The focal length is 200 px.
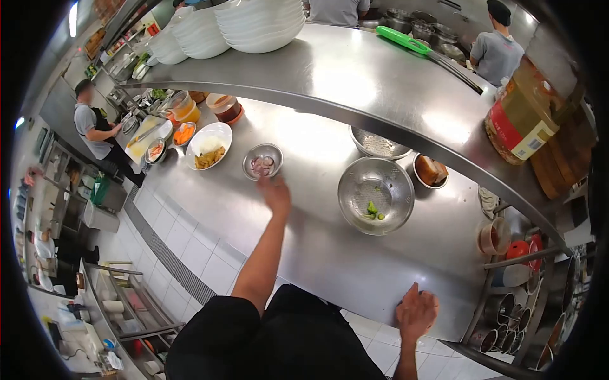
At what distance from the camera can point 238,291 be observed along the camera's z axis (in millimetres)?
357

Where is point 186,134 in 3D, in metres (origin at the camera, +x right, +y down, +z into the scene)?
(-0.626, -0.287, 0.836)

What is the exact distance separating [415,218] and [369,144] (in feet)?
1.040

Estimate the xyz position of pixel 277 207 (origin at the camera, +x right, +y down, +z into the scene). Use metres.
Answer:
(-0.082, 0.046, 0.518)

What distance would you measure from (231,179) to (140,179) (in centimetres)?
222.8

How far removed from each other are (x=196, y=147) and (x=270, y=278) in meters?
0.700

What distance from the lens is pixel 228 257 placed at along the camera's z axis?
144.6cm

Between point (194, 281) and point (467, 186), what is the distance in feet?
6.843

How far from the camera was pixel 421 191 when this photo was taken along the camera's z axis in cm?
65.2

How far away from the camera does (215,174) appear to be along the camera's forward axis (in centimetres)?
76.9

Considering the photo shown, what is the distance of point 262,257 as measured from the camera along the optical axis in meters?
0.423

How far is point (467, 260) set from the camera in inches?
19.89

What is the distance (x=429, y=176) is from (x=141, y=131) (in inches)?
67.61

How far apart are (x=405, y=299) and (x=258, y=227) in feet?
1.871

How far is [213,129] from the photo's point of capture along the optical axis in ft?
2.543

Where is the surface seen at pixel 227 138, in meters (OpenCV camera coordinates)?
(-0.352, -0.227, 0.785)

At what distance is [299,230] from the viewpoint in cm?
67.7

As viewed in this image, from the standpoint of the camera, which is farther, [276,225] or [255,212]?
[255,212]

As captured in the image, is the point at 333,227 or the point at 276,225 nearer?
the point at 276,225

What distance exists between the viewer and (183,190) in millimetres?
825
